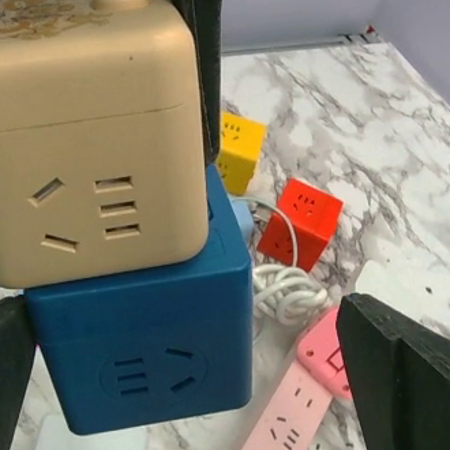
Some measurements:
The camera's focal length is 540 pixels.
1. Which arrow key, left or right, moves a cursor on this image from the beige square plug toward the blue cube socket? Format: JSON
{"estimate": "right"}
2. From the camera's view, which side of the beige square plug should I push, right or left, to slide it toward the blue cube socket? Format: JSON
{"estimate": "left"}
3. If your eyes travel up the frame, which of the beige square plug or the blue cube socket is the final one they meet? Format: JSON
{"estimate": "the beige square plug"}
